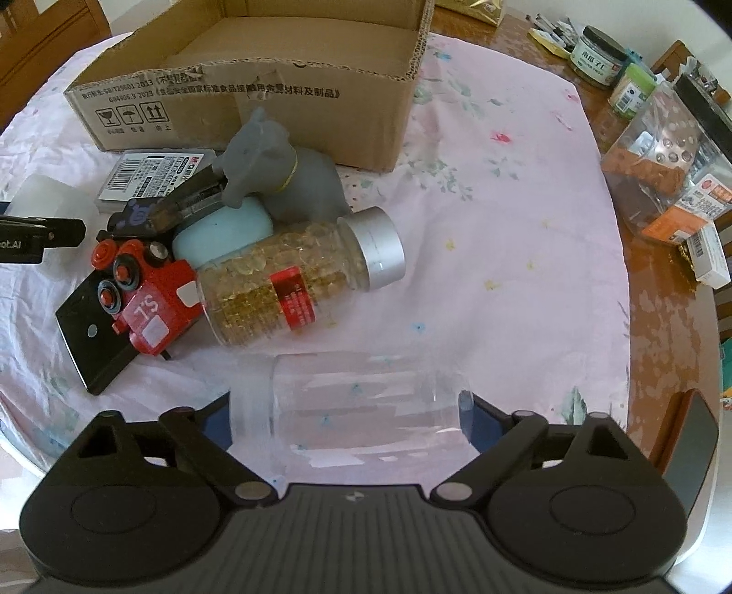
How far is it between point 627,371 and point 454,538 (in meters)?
0.22

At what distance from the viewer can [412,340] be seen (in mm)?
175

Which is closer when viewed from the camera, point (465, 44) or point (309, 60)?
point (309, 60)

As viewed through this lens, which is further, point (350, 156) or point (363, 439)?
point (350, 156)

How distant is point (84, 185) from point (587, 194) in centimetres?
41.7

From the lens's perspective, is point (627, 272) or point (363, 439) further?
point (627, 272)

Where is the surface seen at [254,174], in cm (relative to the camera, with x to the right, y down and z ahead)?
(-4.5, -6.2, 13.9)

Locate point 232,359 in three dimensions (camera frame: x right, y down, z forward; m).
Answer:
(-0.063, 0.024, 0.166)

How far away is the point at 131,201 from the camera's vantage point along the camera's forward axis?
16.5 cm

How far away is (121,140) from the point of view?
193mm

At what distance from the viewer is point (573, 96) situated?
0.28m

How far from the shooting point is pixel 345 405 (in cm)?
11.5

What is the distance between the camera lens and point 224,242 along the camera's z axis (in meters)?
0.17

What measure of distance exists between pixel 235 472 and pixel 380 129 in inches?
6.92

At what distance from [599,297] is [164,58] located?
1.423 feet

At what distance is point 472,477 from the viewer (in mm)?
60

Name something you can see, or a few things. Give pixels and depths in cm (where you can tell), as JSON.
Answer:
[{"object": "pill bottle", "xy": [293, 279], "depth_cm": 13.8}, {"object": "clear jar", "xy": [362, 402]}]

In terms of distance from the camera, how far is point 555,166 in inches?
9.01
